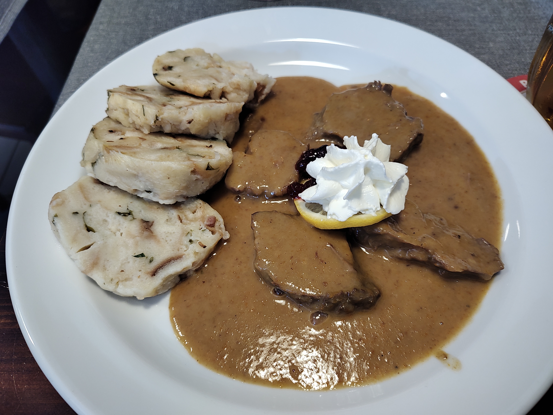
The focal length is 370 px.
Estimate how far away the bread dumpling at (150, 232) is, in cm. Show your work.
Endpoints: (50, 201), (228, 237)
Actual span ~ 9.0 cm
Apparent span = sqrt((228 - 50)**2 + (237 - 201)**2) = 182 px
Distance from the camera = focal length * actual span / apparent span = 370 * 9.0 / 182 = 18.3 cm
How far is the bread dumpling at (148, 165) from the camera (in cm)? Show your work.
Endpoints: (82, 149), (222, 177)
Actual span ~ 7.9 cm
Apparent span = sqrt((222 - 82)**2 + (177 - 149)**2) = 143 px
Distance from the camera = focal length * actual span / apparent span = 370 * 7.9 / 143 = 20.4 cm
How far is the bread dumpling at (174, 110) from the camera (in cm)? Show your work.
Endpoints: (108, 104), (238, 119)
Actual span ~ 7.9 cm
Apparent span = sqrt((238 - 108)**2 + (119 - 104)**2) = 131 px
Distance from the camera = focal length * actual span / apparent span = 370 * 7.9 / 131 = 22.3 cm
